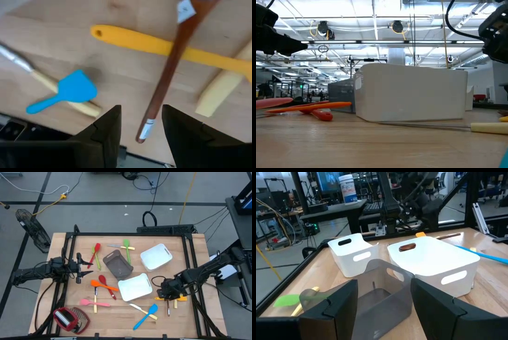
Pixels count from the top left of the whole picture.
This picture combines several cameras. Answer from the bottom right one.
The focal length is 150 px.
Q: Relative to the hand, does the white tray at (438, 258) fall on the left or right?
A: right
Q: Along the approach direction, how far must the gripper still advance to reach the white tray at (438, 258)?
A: approx. 11.1 in
